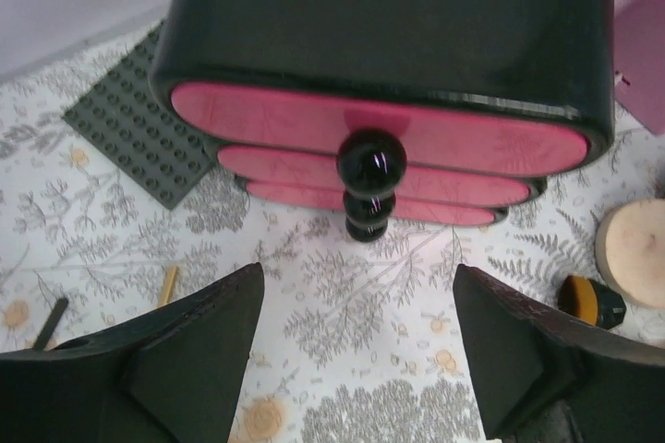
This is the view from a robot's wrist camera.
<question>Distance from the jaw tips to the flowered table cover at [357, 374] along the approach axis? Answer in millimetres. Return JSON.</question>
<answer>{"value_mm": 24}</answer>
